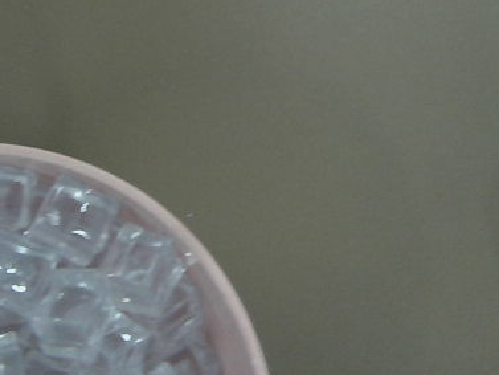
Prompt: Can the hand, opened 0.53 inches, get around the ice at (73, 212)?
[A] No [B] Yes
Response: A

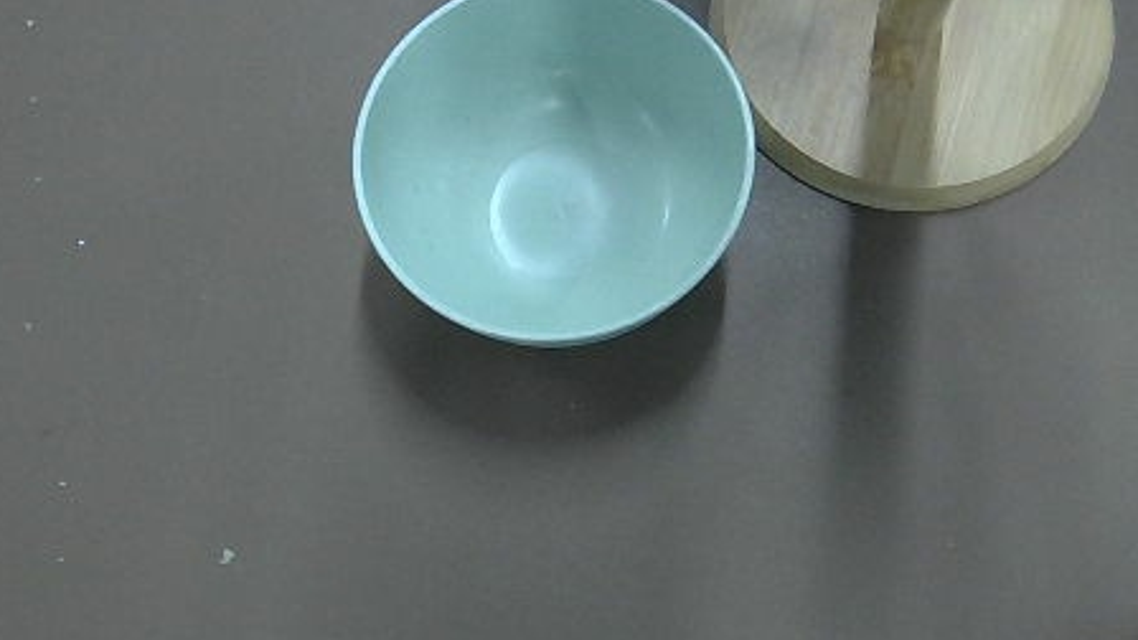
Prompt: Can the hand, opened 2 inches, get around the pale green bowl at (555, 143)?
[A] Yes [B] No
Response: B

